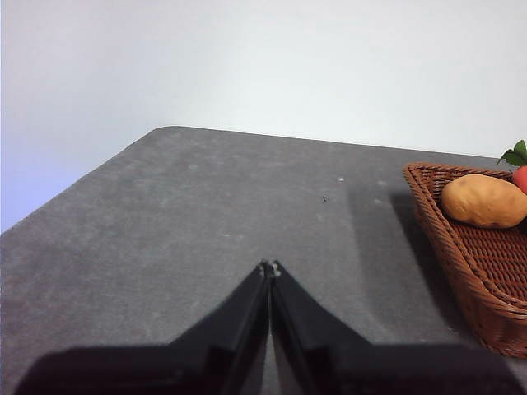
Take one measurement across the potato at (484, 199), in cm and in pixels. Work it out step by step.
Actual size ~ 6.2 cm
Edge pixels: (484, 175), (484, 227)
Size in the image = 227 - 175 = 52 px
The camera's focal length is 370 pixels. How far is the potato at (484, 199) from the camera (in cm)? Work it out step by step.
Depth = focal length * actual size / size in the image = 370 * 6.2 / 52 = 44.1 cm
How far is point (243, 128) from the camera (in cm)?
75.9
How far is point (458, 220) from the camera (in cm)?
46.0
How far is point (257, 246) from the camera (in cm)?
40.6
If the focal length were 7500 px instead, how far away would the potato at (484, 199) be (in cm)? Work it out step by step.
Depth = focal length * actual size / size in the image = 7500 * 6.2 / 52 = 894.2 cm
